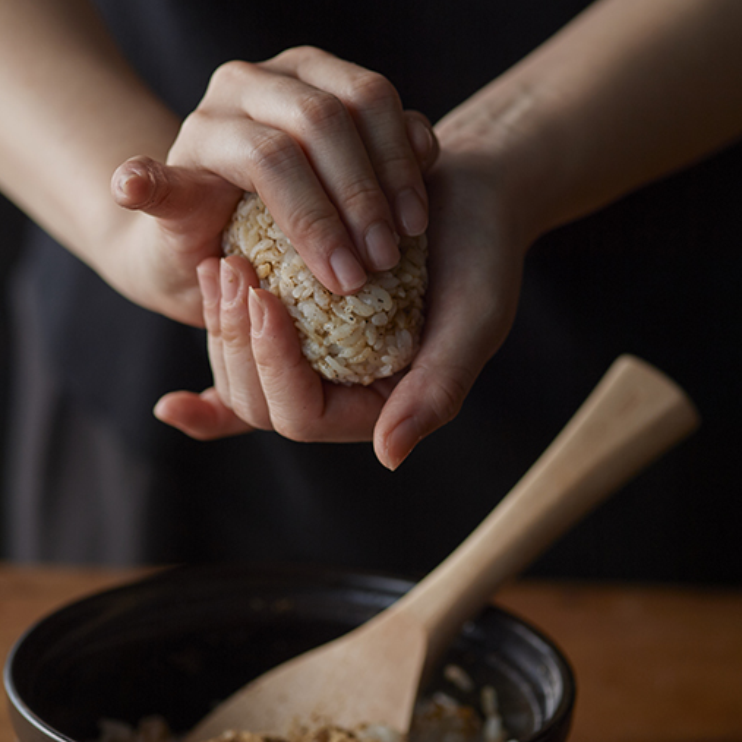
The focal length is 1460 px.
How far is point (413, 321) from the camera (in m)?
0.400
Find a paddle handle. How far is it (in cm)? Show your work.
Pixel: (553, 493)
Opposite edges: (422, 625), (671, 382)
Size in pixels = sqrt((671 - 422)^2 + (625 - 382)^2) = 348 px
Actual size ≈ 12.8 cm
Depth = focal length * actual size / size in pixels = 1460 * 12.8 / 348 = 53.7 cm
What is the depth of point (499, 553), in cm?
53.1
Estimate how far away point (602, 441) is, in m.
0.542
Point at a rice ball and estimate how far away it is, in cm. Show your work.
Pixel: (331, 315)
Opposite edges: (227, 229), (414, 353)
Size in pixels = sqrt((414 - 227)^2 + (353 - 229)^2) = 224 px
Actual size ≈ 6.0 cm
Depth = focal length * actual size / size in pixels = 1460 * 6.0 / 224 = 39.1 cm
